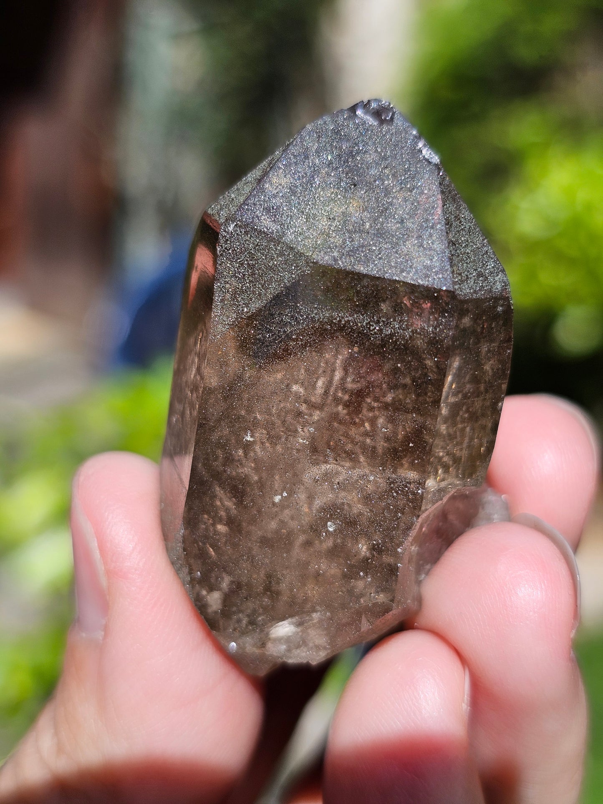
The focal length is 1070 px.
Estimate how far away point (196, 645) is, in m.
0.123
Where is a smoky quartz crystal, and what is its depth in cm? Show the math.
Position in the image: (329, 390)
Opposite edges: (277, 663), (378, 100)
Size in the image = √((378 - 277)² + (663 - 100)²) = 572 px
Actual size ≈ 6.0 cm
Depth = focal length · actual size / size in the image = 1070 · 6.0 / 572 = 11.2 cm
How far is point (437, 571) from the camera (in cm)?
11.8
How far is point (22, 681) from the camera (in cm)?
16.6
